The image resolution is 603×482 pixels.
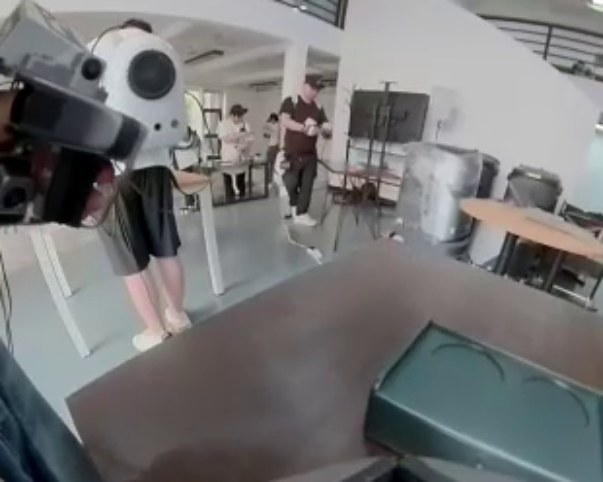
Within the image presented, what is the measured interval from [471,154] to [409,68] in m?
2.158

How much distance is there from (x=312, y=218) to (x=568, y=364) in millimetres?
3574

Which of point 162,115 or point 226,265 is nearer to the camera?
point 162,115

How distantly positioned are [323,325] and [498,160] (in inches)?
145.04

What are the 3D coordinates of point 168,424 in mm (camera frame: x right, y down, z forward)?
(-159, 188, 287)

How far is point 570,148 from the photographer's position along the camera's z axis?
2510 mm

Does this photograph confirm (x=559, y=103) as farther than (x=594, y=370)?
Yes

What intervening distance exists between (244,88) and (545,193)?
19.599ft

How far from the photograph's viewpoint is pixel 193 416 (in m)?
0.296

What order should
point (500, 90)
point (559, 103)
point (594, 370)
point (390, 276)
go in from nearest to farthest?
1. point (594, 370)
2. point (390, 276)
3. point (559, 103)
4. point (500, 90)

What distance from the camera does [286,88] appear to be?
4.677 metres

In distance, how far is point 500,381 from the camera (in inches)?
8.92

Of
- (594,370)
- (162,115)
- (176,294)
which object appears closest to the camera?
(594,370)

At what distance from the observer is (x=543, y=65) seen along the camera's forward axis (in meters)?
2.618

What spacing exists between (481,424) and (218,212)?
168.13 inches

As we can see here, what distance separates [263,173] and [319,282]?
4810 millimetres

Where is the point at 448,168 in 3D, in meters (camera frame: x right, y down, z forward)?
(1.210, -0.685, 2.360)

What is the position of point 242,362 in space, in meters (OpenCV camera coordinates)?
(-0.084, 0.154, 0.376)

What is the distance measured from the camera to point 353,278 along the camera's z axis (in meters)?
0.590

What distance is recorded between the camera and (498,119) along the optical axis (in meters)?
3.044

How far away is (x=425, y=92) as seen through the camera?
3.659 m

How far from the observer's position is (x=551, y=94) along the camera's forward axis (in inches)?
102.36

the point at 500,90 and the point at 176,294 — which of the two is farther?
the point at 500,90
